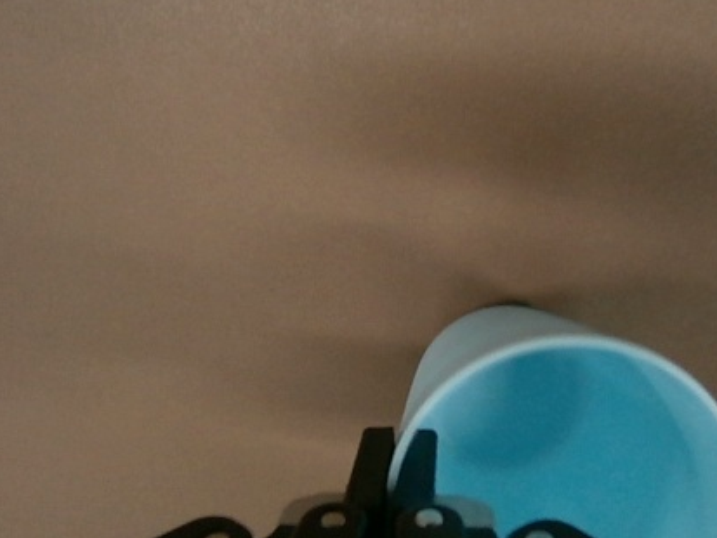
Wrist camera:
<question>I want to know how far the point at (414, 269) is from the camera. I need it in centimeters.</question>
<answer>20.9 centimeters</answer>
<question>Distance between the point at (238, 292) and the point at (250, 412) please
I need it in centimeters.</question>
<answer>4.3 centimeters</answer>
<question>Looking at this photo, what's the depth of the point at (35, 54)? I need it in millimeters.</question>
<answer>206 millimeters</answer>
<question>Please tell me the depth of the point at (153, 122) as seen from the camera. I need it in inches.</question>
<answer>8.2 inches</answer>
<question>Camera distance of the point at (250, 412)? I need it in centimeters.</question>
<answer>23.4 centimeters</answer>
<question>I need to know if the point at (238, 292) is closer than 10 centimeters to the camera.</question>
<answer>no</answer>
